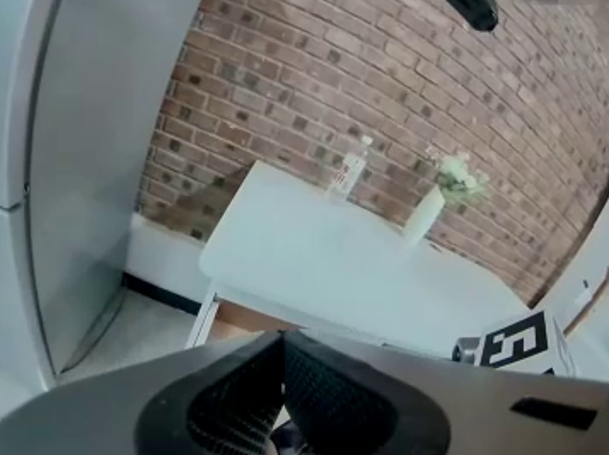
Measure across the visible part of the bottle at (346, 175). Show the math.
Real size ≈ 21.1 cm
Endpoints: (334, 200), (367, 137)
Size in pixels = √((367 - 334)² + (200 - 137)²) = 71 px
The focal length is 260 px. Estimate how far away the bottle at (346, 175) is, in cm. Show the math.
Depth = focal length · real size / size in pixels = 260 · 21.1 / 71 = 77.3 cm
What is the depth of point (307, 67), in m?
0.731
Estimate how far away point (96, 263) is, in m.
0.677
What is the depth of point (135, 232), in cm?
91.2
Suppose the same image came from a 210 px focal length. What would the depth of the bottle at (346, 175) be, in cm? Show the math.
Depth = focal length · real size / size in pixels = 210 · 21.1 / 71 = 62.4 cm
